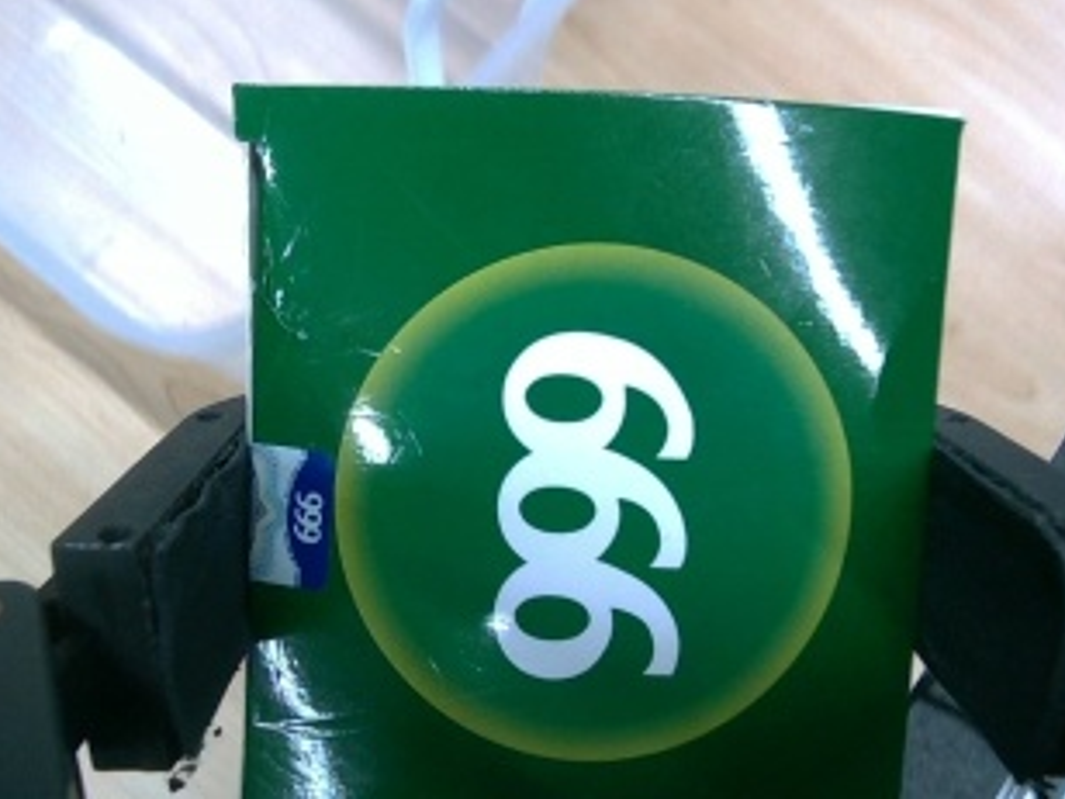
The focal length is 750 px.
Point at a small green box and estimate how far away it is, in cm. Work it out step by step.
Location: (599, 288)
Edges: (254, 440), (928, 452)
Span in pixels = √((928 - 254)² + (452 - 440)²) = 674 px
Real span ≈ 7.1 cm
Distance from the camera = focal length × real span / span in pixels = 750 × 7.1 / 674 = 7.9 cm
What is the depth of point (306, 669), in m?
0.082
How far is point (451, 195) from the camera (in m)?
0.076
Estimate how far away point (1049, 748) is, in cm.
6.6
